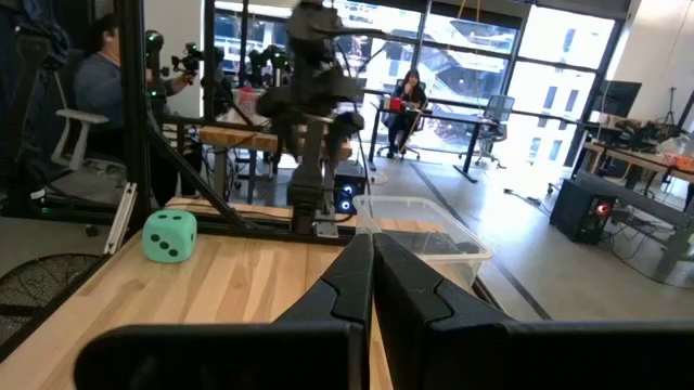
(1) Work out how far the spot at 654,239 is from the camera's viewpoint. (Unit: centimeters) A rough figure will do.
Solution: 269 cm
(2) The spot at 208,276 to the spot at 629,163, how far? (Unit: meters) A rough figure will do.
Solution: 3.56 m
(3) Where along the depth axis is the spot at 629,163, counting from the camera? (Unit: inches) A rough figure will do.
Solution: 117 in
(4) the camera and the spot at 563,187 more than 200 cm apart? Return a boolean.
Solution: true
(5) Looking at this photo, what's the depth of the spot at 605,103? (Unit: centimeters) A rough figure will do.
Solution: 359 cm
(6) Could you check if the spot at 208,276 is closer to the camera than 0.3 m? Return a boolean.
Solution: false
